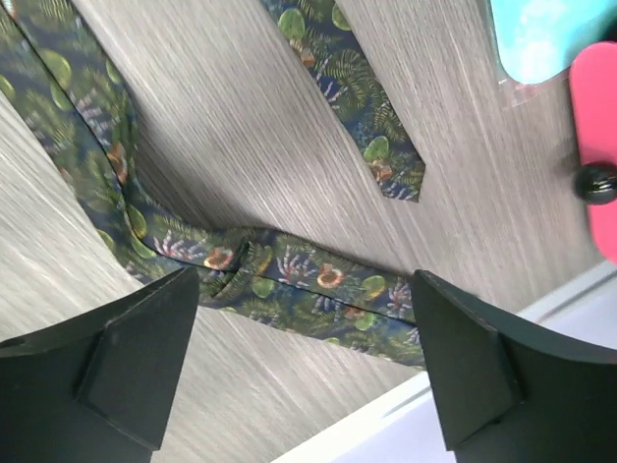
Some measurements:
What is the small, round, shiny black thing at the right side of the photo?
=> A black knob or ball
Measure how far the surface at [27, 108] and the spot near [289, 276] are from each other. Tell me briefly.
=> Around 7.1 in, point to point.
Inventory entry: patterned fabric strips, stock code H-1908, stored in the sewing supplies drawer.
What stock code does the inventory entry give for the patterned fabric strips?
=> The stock code given is H-1908.
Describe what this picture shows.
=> Two dark jaws of a gripper reach over a long strip of dark, plant-patterned fabric on a grey-beige wood-grain surface, with another patterned strip and some turquoise and pinkish-red objects nearby.
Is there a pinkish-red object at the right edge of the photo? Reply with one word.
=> Yes
